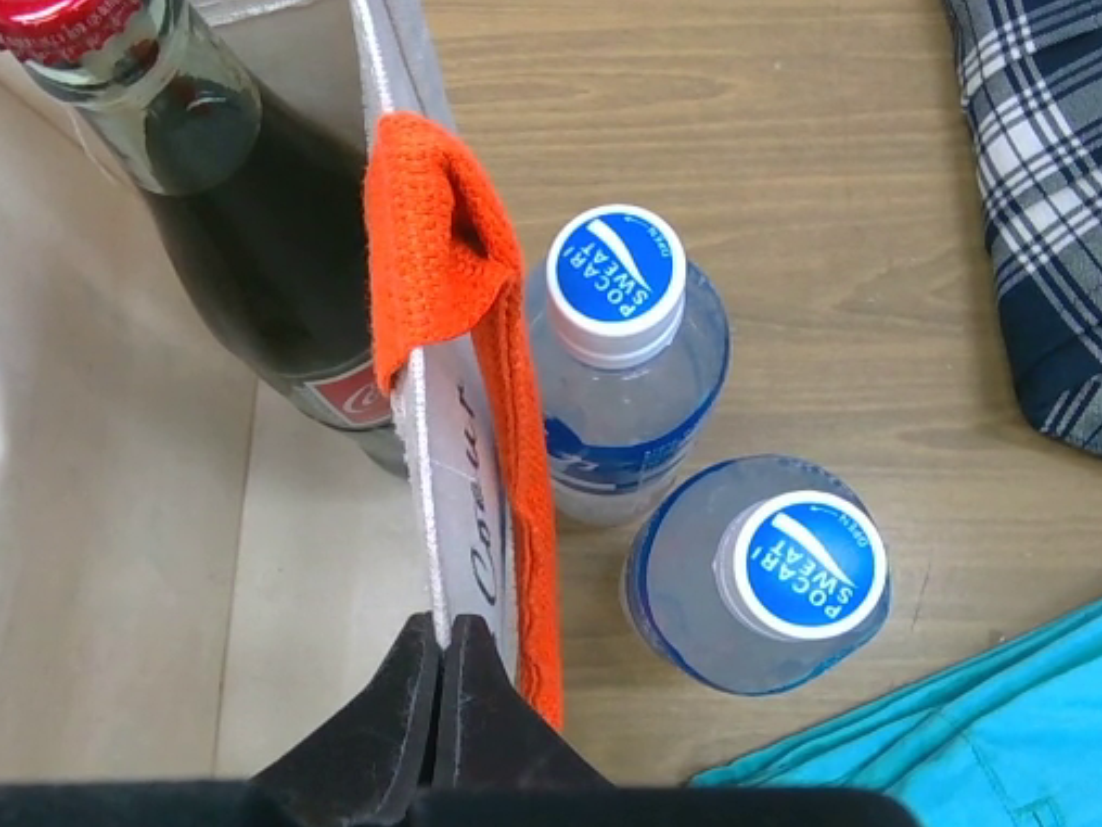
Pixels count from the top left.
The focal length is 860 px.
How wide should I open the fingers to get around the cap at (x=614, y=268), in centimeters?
approx. 2.8 centimeters

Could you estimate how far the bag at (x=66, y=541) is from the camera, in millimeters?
approx. 278 millimeters

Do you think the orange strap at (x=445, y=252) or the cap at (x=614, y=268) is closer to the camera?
the orange strap

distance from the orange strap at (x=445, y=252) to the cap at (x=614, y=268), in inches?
approx. 2.2 inches

